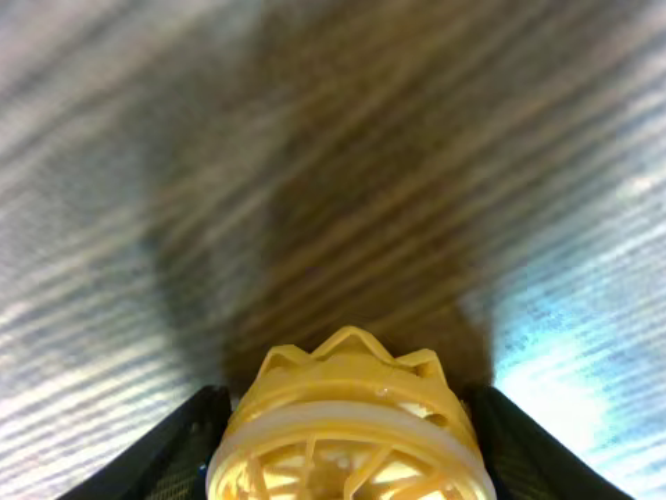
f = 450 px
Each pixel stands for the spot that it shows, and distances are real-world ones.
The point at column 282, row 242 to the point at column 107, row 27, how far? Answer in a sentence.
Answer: The distance of the point at column 282, row 242 from the point at column 107, row 27 is about 4.4 cm.
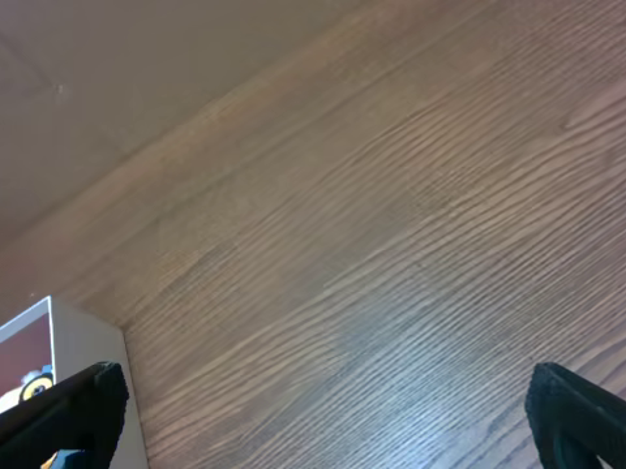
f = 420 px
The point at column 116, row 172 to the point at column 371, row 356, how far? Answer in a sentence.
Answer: The distance of the point at column 116, row 172 from the point at column 371, row 356 is about 46.3 cm.
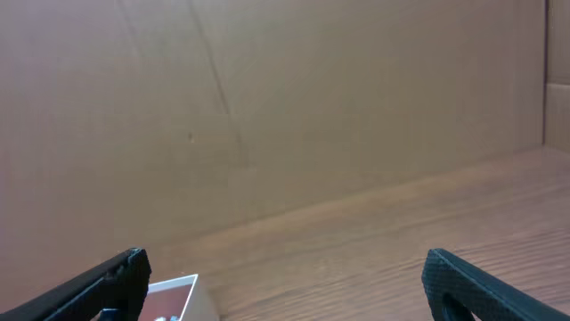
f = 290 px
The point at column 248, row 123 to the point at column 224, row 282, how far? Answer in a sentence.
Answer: The distance of the point at column 248, row 123 from the point at column 224, row 282 is about 32.3 cm.
